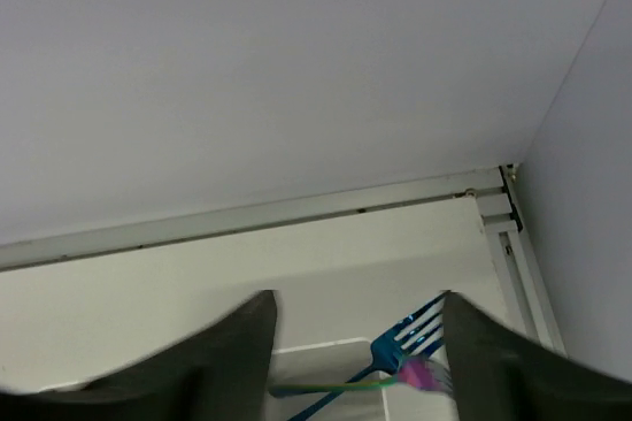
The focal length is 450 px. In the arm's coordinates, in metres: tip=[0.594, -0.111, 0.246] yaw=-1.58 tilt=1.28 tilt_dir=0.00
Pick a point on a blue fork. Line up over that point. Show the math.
Blue fork: at (390, 345)
Where the gripper would land: (365, 367)
Gap right in the image ~ 0.013 m
Gap up in the image ~ 0.002 m
Image right, in the arm's axes = (cos(yaw), sin(yaw)) = (cos(-1.58), sin(-1.58)) = (-0.009, -1.000)
Image up, in the arm's axes = (-sin(yaw), cos(yaw)) = (1.000, -0.009)
Move = gap right * image right + gap up * image up = 0.013 * (-0.009, -1.000) + 0.002 * (1.000, -0.009) = (0.002, -0.013) m
New position = tip + move = (0.594, -0.111) + (0.002, -0.013) = (0.596, -0.124) m
Distance to move = sqrt(0.002**2 + (-0.013)**2) = 0.013 m
Lined up before moving (within 0.02 m)? 0.013 < 0.02, so yes
